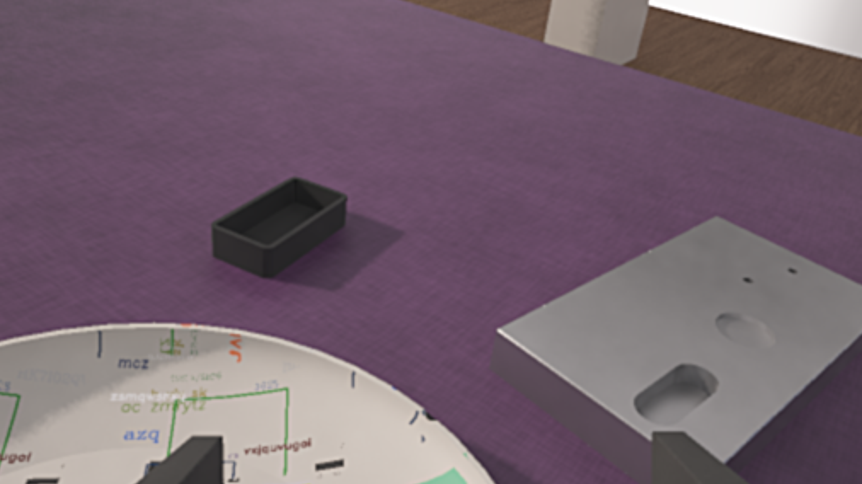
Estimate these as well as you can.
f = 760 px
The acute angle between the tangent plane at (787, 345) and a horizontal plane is 0 deg.
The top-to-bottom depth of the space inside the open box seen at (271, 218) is 0.017m.
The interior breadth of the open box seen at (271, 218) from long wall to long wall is 0.036m.
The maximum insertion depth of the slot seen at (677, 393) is 0.011m.
